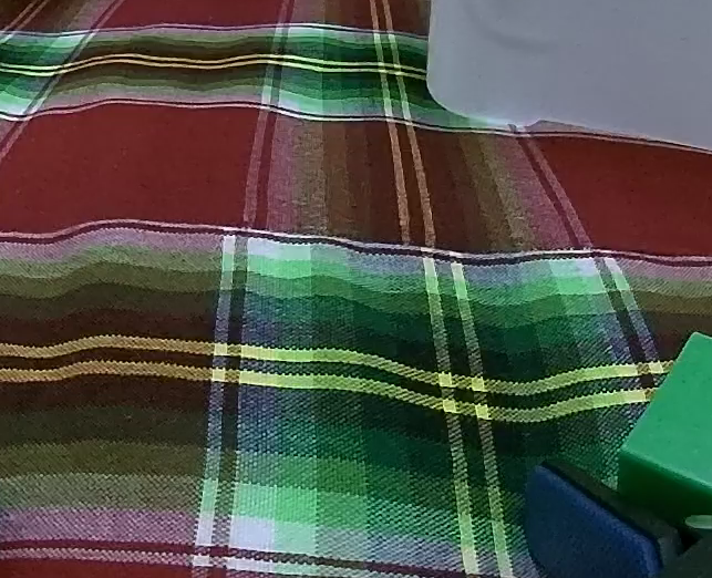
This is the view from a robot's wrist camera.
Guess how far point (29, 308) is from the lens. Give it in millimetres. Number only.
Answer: 178
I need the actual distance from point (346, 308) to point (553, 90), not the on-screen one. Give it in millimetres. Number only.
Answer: 127
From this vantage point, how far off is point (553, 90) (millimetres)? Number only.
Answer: 264
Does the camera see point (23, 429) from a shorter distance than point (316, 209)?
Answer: yep
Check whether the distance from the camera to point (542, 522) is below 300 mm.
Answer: yep
